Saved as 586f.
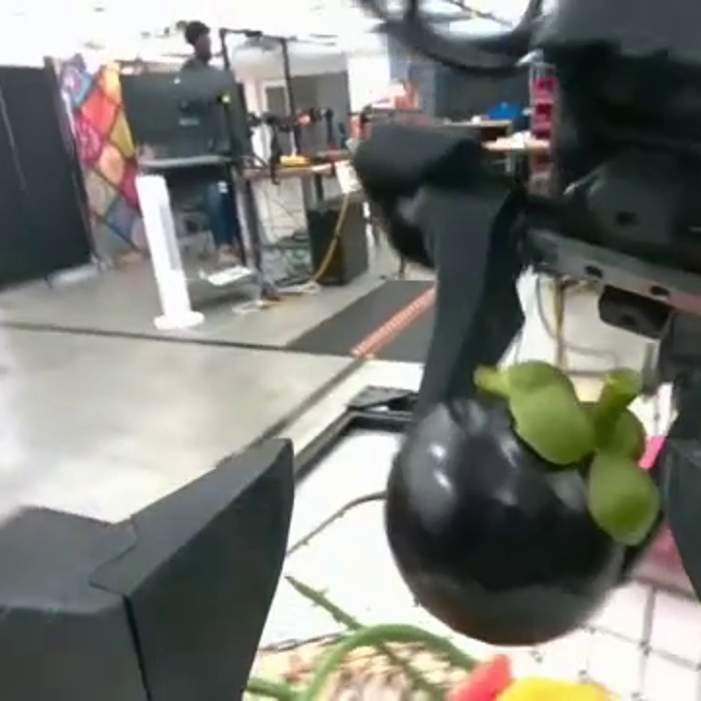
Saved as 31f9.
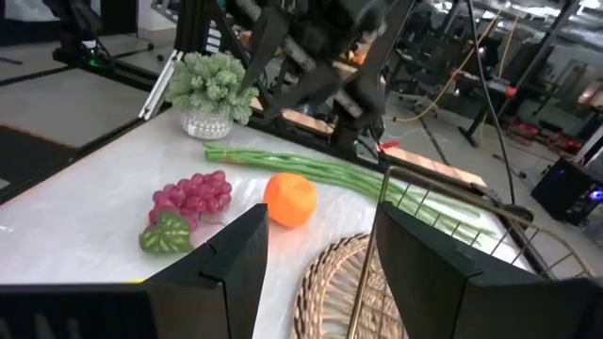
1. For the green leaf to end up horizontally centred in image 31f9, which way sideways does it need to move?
right
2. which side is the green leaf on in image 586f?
right
